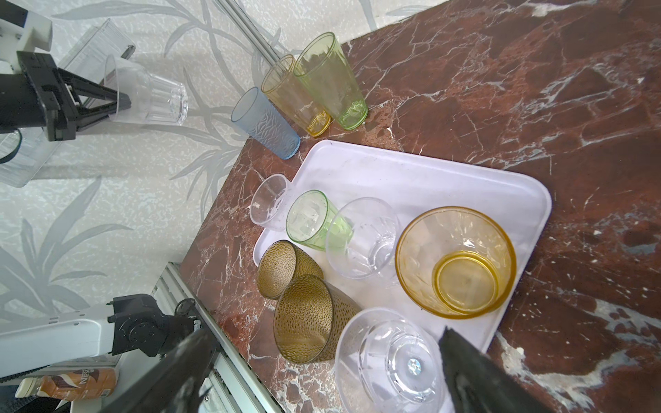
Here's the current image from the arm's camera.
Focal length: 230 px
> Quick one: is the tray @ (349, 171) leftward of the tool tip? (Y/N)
N
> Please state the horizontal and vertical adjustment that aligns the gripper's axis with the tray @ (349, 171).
0.045 m to the right / 0.042 m down
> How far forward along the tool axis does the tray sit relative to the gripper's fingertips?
0.336 m
